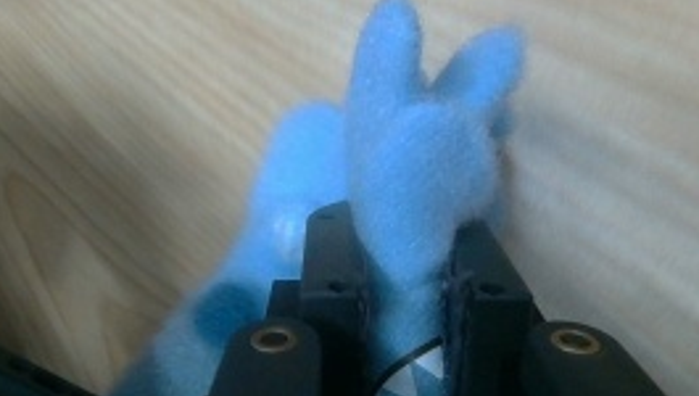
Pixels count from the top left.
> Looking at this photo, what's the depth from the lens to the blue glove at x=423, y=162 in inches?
3.0 in.
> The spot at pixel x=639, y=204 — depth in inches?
4.6 in.
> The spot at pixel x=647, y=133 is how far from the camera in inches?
4.8 in.
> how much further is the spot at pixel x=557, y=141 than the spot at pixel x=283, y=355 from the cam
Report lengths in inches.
2.4 in.
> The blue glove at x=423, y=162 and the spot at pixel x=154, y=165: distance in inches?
3.9 in.
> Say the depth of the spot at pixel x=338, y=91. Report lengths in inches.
5.8 in.
